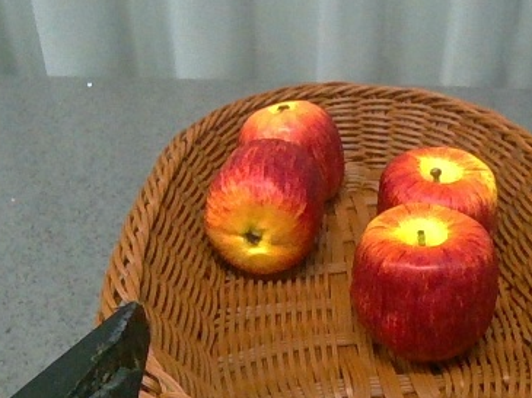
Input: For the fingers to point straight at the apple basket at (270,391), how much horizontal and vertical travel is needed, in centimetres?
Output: 3.5 centimeters to the left; 13.7 centimeters down
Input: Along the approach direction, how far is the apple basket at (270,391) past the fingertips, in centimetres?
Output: 10.1 centimeters
